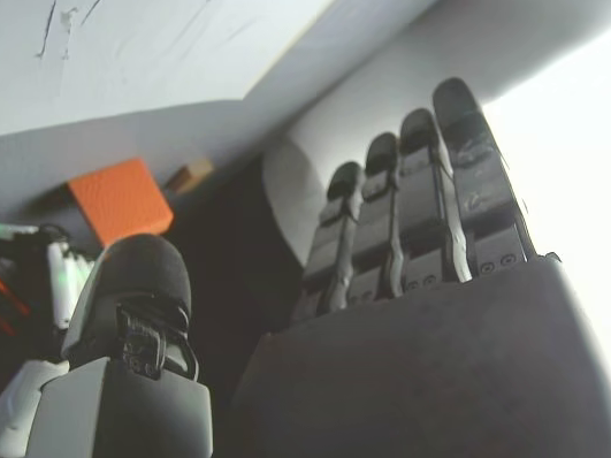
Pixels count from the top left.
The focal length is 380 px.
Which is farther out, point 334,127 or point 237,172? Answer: Point 237,172
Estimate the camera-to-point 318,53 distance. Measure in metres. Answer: 0.301 meters
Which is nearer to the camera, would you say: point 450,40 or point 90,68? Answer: Point 90,68
